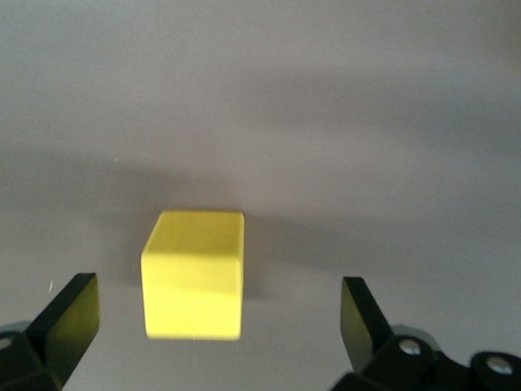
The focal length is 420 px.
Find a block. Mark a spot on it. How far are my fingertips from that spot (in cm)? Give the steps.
Where the fingertips would meet: at (223, 286), depth ≈ 16.4 cm
Block: at (193, 276), depth ≈ 20.4 cm
Ahead = object depth − fingertip depth = 20.4 − 16.4 = 4.0 cm
Right of the fingertips ≈ -1.8 cm
Down from the fingertips ≈ 1.0 cm
Straight-line distance = √(ahead² + right² + down²) = √(4.0² + (-1.8)² + 1.0²) = 4.5 cm
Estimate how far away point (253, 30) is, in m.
0.218
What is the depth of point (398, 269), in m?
0.259
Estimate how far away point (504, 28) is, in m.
0.218
